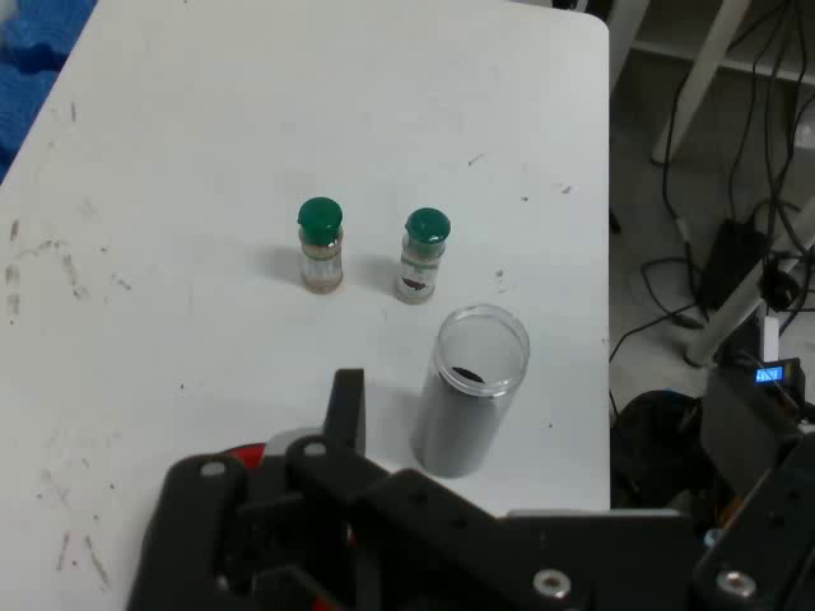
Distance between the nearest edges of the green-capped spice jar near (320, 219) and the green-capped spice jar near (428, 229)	49 mm
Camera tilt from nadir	31°
